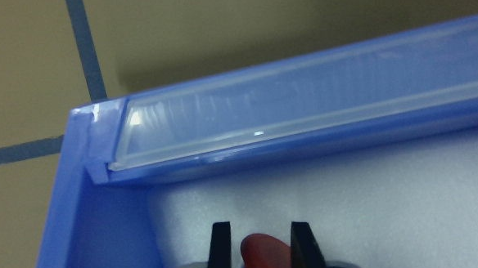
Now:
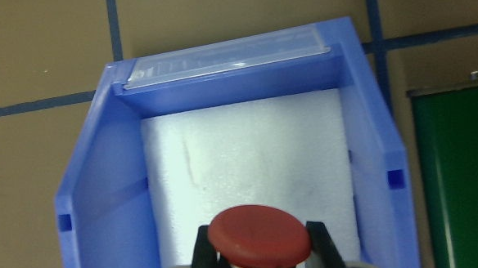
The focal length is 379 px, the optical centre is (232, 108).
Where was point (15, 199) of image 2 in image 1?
out of view
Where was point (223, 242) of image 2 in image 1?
moved
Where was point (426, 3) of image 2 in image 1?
out of view
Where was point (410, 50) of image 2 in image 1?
out of view
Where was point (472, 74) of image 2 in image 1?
out of view
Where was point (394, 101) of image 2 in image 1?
out of view
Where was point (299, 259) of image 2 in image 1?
on the gripper
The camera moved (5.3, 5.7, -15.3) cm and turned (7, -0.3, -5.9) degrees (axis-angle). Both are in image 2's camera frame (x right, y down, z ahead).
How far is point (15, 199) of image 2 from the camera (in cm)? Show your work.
Match in image 1: out of view, so can't triangulate
Estimated depth ≈ 38.4 cm
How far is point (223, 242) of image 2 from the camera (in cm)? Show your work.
Match in image 1: it moved, so can't triangulate
Estimated depth ≈ 13.6 cm
